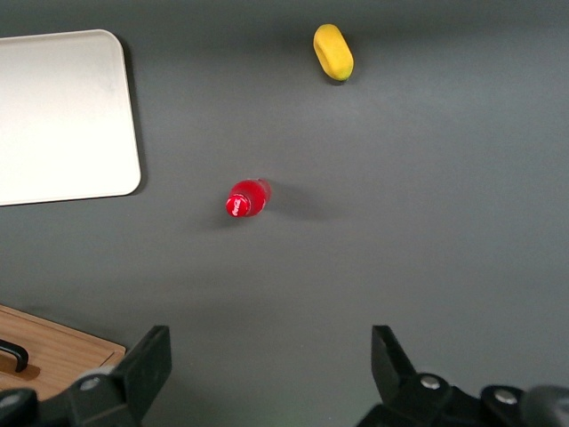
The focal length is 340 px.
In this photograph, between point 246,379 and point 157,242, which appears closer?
point 157,242

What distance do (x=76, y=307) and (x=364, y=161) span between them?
58.9 centimetres

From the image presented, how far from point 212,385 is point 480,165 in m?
0.64

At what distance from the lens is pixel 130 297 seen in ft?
2.06

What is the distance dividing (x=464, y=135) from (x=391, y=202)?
167 millimetres

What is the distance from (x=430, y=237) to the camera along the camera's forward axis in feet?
2.00

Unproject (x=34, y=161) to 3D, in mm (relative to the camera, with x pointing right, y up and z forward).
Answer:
(-441, 91, 588)

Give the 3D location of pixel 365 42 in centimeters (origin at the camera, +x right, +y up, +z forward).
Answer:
(12.7, 28.2, 55.9)

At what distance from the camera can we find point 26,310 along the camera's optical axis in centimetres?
63.3

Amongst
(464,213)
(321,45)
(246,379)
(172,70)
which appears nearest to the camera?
(321,45)

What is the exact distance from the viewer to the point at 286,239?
0.61m

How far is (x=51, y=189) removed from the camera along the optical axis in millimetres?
596

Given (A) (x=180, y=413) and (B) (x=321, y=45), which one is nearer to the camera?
(B) (x=321, y=45)

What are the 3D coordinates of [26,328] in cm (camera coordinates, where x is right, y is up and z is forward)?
(-46.2, -20.2, 59.8)

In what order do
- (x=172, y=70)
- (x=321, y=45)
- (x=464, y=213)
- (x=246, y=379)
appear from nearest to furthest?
(x=321, y=45) → (x=172, y=70) → (x=464, y=213) → (x=246, y=379)

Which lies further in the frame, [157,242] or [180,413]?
[180,413]

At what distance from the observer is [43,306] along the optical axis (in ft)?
2.07

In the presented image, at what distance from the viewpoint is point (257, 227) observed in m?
0.61

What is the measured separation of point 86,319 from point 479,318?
2.412 ft

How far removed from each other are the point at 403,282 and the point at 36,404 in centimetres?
60.1

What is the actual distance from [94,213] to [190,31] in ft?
1.16

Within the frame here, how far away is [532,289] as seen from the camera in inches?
24.71

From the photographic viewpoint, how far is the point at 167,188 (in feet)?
1.96
